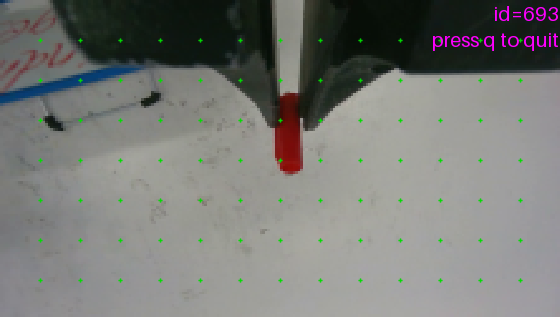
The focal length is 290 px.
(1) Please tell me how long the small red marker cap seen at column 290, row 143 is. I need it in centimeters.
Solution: 4.1 cm
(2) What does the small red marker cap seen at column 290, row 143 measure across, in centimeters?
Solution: 1.3 cm
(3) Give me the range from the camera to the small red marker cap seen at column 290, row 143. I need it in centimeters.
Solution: 13.5 cm
